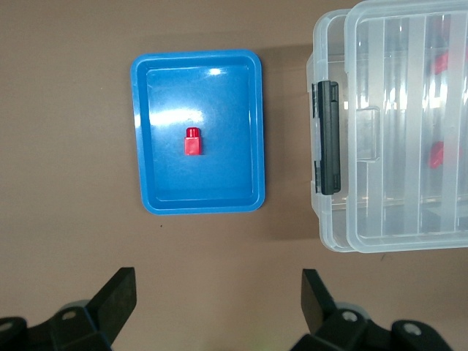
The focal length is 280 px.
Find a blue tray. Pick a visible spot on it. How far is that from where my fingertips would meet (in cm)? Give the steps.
Where the fingertips would meet: pixel (218, 285), depth ~ 16.4 cm
Blue tray: pixel (208, 91), depth ~ 60.0 cm
Ahead = object depth - fingertip depth = 60.0 - 16.4 = 43.6 cm
Right of the fingertips ~ -4.8 cm
Down from the fingertips ~ -24.8 cm
Distance = sqrt(ahead**2 + right**2 + down**2) = sqrt(43.6**2 + (-4.8)**2 + (-24.8)**2) = 50.4 cm
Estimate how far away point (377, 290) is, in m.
0.675
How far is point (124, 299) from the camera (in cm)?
13.6
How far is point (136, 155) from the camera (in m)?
0.622
